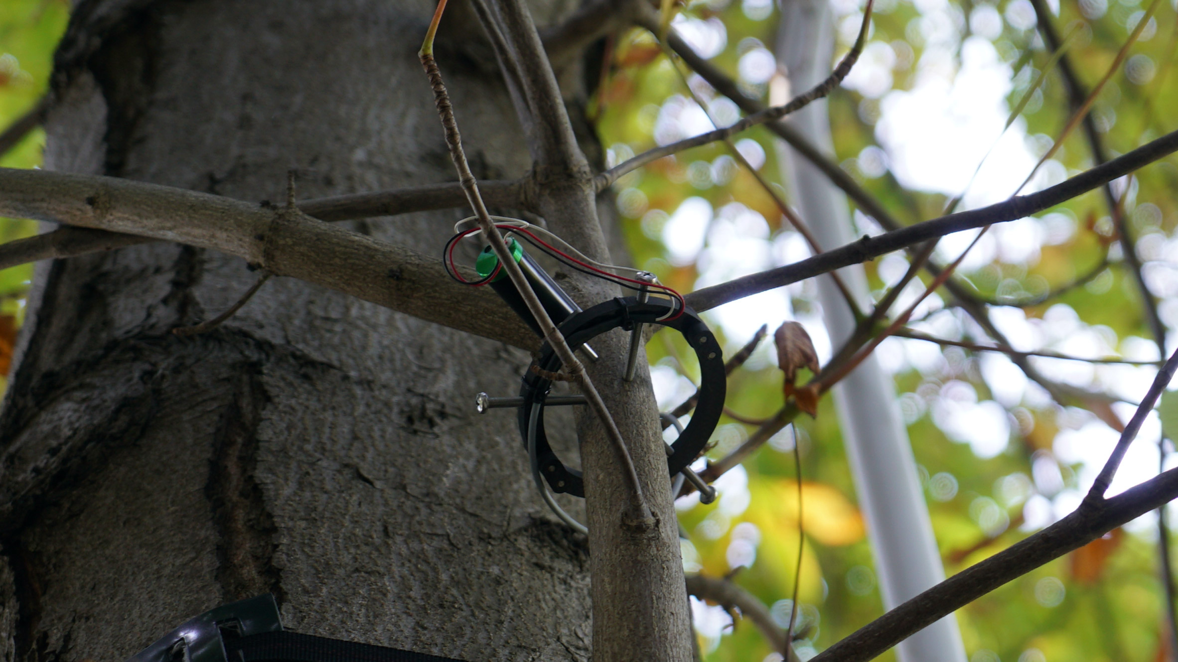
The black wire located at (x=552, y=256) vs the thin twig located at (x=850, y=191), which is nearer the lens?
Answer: black wire
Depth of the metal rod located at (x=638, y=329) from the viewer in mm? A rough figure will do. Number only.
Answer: 391
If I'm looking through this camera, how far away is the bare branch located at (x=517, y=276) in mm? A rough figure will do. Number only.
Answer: 332
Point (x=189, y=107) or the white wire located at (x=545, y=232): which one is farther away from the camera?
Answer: point (x=189, y=107)
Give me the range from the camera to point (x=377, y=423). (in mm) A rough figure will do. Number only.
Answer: 522
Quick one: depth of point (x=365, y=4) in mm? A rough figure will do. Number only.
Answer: 799
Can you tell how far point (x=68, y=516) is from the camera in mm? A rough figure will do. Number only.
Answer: 483
